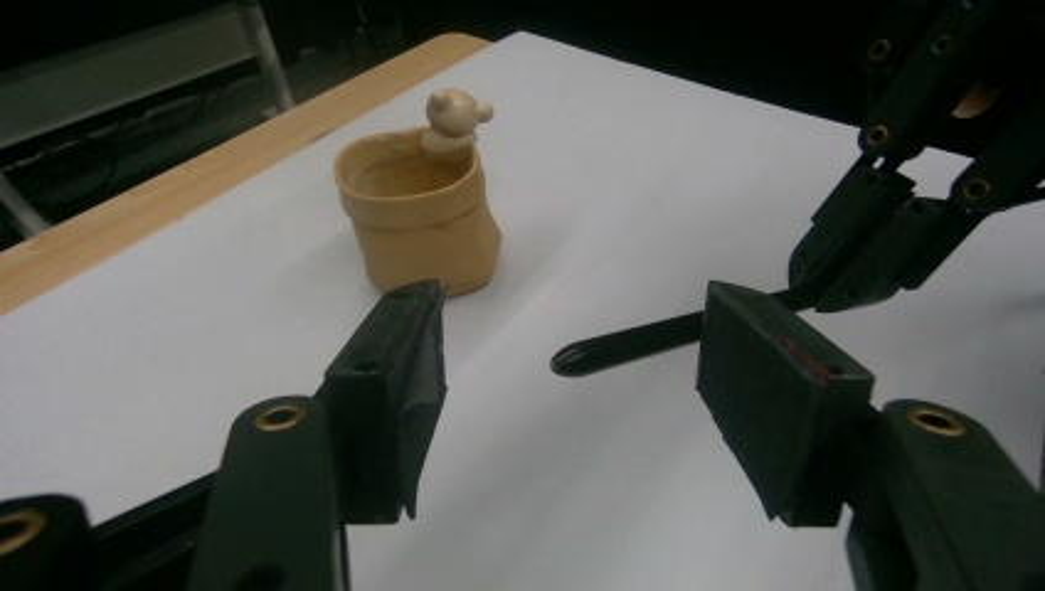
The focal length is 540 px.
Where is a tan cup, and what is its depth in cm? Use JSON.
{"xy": [415, 205], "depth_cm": 26.2}
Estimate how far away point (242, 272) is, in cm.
33.5
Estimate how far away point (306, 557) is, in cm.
4.9
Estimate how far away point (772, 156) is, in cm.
41.8
